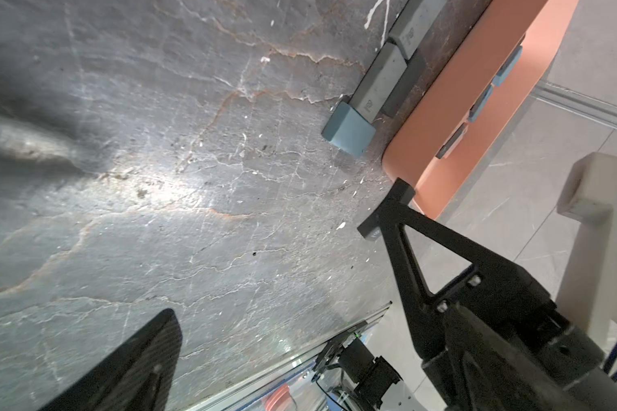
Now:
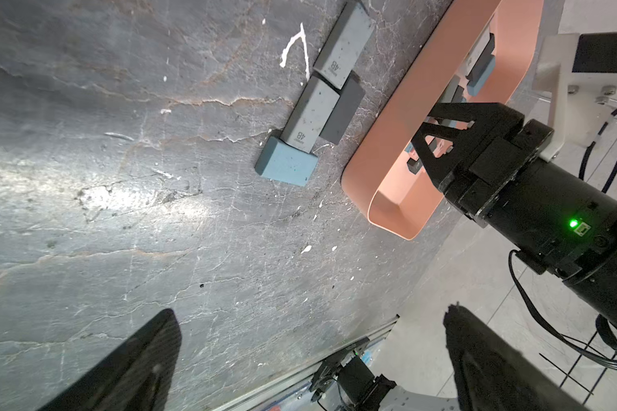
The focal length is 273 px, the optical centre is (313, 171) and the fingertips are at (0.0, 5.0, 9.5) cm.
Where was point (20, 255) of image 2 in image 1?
[112, 202]
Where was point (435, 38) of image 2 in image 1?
[484, 21]
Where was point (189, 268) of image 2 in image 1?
[248, 234]
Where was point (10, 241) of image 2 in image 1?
[107, 185]
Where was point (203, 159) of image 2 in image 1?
[284, 118]
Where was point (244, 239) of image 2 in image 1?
[297, 209]
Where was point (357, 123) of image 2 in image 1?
[407, 99]
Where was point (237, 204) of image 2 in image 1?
[300, 170]
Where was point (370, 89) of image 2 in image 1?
[425, 65]
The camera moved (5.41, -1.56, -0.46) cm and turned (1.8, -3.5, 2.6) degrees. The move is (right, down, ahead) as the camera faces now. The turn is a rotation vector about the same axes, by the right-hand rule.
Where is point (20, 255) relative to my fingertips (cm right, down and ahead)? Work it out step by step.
Match in image 1: (112, 202)
Lens distortion: small
Corrected for the turn = (112, 202) rotated by (-1.8, 3.5, -2.6) degrees = (138, 218)
Parallax in x = 138 - 20 = 118 px
Pixels from centre = 138 - 313 = -175 px
Depth = (focal length * move right - pixels from centre * move ahead) / parallax = (273 * 5.41 - (-175) * (-0.46)) / 118 = (1476.93 - 80.5) / 118 = 1396.43 / 118 = 11.8 cm
Right of the camera: about -12.7 cm
Down from the camera: about 3.4 cm
Offset = (right, down, depth) - fingertips = (-12.7, 3.4, 11.8) - (0.0, 5.0, 9.5) = (-12.7, -1.6, 2.3) cm
If I closed now, would that point be between the fingertips? no
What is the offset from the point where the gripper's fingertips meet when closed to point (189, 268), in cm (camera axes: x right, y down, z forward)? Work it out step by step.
Match in image 1: (248, 234)
Lens distortion: small
Corrected for the turn = (248, 234) rotated by (-1.8, 3.5, -2.6) degrees = (268, 245)
Parallax in x = 268 - 189 = 79 px
Pixels from centre = 268 - 313 = -45 px
Depth = (focal length * move right - pixels from centre * move ahead) / parallax = (273 * 5.41 - (-45) * (-0.46)) / 79 = (1476.93 - 20.7) / 79 = 1456.23 / 79 = 18.4 cm
Right of the camera: about -8.4 cm
Down from the camera: about 6.2 cm
Offset = (right, down, depth) - fingertips = (-8.4, 6.2, 18.4) - (0.0, 5.0, 9.5) = (-8.4, 1.2, 8.9) cm
If I closed now, would that point be between the fingertips? no
